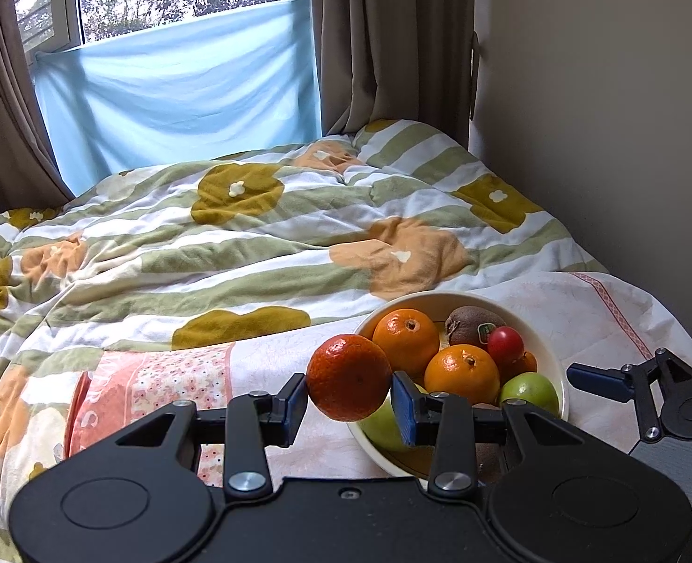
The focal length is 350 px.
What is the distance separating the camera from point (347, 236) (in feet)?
2.483

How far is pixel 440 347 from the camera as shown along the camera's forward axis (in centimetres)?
31.9

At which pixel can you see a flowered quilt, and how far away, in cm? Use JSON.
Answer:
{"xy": [262, 248], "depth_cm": 73.2}

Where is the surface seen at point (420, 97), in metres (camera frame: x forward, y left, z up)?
(1.196, -0.283, 0.716)

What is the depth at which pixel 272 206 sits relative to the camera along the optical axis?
0.801 m

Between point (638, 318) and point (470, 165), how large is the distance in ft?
2.443

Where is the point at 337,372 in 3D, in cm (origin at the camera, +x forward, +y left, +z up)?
(13.3, 0.3, -3.6)

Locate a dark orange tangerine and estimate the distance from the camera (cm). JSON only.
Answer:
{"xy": [349, 376], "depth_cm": 13.4}

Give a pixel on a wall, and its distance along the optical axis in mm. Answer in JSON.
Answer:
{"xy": [613, 117], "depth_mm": 649}

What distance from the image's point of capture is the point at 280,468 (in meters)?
0.241

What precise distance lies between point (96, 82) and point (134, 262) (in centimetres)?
93.5

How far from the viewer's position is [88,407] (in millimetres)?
263

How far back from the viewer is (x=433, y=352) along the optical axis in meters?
0.278

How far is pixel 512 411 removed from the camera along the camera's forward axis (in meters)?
0.087

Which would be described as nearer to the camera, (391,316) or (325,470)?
(325,470)

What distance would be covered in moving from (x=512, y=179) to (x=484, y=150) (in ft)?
0.630

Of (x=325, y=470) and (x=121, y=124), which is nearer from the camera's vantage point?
(x=325, y=470)

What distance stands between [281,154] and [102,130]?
0.798 meters

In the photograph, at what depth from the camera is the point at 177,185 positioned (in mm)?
919

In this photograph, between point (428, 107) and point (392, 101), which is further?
point (428, 107)
